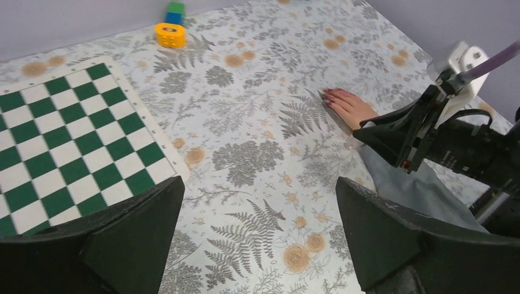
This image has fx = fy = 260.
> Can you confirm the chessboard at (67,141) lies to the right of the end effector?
No
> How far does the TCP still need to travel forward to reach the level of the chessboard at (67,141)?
Approximately 21.1 cm
